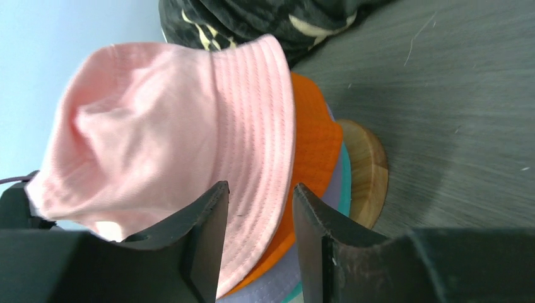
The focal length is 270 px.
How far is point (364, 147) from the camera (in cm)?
26.7
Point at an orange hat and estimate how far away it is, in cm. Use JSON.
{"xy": [320, 135], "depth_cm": 19.7}
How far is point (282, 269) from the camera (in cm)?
20.0
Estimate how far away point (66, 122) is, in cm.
16.4
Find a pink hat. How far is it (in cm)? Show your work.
Position in the image: (175, 122)
Edges: (68, 85), (288, 187)
Span in the image = √((288 − 68)² + (187 − 85)²) = 242 px
Real span ≈ 15.6 cm
Distance from the camera = focal length × real span / span in the image = 270 × 15.6 / 242 = 17.4 cm
